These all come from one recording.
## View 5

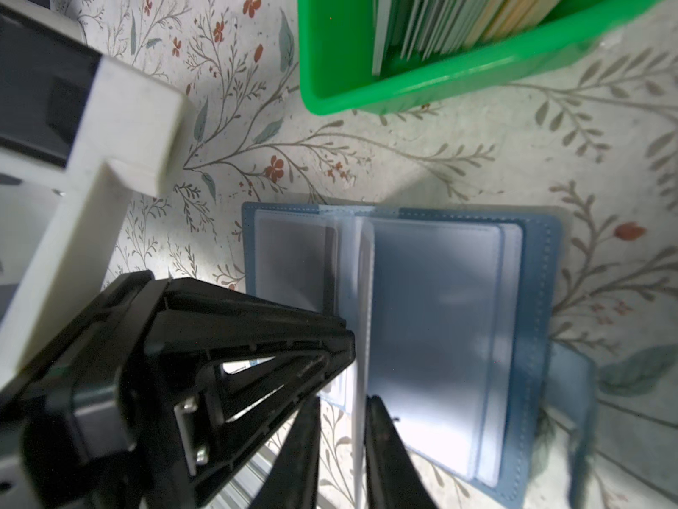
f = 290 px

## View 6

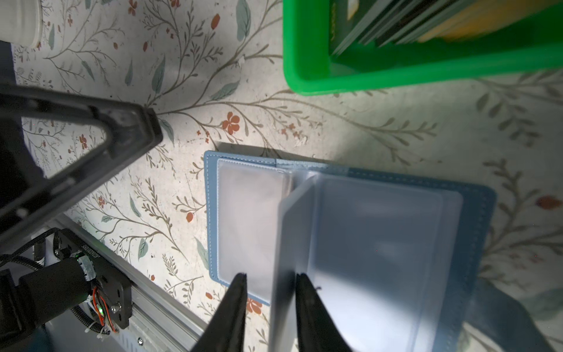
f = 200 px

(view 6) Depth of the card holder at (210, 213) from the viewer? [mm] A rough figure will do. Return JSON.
{"value_mm": 156}
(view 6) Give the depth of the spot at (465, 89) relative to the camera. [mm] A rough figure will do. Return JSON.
{"value_mm": 85}
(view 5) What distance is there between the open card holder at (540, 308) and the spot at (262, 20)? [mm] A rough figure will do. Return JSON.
{"value_mm": 200}
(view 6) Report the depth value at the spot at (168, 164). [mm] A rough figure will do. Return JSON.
{"value_mm": 184}
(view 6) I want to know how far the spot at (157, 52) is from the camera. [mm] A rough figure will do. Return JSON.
{"value_mm": 170}
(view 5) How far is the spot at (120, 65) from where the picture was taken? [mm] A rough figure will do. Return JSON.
{"value_mm": 78}
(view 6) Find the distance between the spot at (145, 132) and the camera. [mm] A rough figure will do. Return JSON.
{"value_mm": 80}
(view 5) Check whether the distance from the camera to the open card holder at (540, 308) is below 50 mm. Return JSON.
{"value": false}
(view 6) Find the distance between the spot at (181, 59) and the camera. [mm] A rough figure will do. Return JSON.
{"value_mm": 159}
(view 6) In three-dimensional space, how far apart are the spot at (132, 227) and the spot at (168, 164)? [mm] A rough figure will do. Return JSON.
{"value_mm": 104}
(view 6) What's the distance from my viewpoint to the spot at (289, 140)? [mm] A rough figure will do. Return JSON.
{"value_mm": 125}
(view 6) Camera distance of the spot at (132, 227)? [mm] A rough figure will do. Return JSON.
{"value_mm": 230}
